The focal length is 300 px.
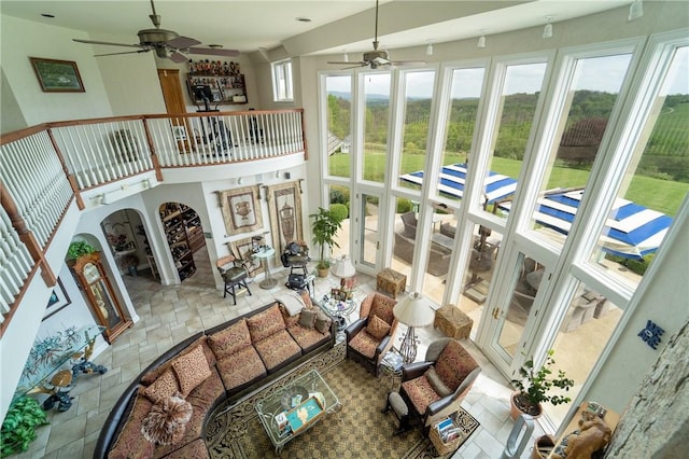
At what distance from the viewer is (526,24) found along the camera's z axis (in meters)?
3.63

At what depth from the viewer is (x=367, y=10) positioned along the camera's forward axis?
4.37m

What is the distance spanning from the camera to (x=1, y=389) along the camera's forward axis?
185cm

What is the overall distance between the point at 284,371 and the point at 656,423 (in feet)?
14.4

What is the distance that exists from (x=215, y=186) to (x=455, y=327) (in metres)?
5.57

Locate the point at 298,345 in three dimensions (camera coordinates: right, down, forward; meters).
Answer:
(-0.77, 1.94, 4.98)

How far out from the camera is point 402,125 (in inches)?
235

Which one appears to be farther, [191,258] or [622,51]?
[191,258]

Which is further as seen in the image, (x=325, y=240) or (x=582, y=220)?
(x=325, y=240)

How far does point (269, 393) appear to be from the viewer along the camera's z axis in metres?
4.62

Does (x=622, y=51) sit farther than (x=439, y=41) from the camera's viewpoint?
No

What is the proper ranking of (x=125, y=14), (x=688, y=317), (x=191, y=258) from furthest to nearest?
(x=191, y=258) → (x=125, y=14) → (x=688, y=317)

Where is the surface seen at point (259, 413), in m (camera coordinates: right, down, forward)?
(-1.14, 2.48, 4.01)

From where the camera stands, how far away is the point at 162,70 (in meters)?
7.07

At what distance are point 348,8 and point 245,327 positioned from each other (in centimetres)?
515

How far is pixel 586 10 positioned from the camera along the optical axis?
3.02m

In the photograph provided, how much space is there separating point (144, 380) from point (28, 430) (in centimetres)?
163

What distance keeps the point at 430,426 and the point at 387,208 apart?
13.7ft

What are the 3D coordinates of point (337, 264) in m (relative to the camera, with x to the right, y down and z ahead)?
(-0.13, 0.64, 5.48)

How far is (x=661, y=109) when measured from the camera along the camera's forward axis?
2.88 metres

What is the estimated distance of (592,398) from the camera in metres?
3.36

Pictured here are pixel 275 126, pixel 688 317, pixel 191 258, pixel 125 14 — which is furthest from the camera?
pixel 191 258

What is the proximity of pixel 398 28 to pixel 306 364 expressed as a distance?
5336mm
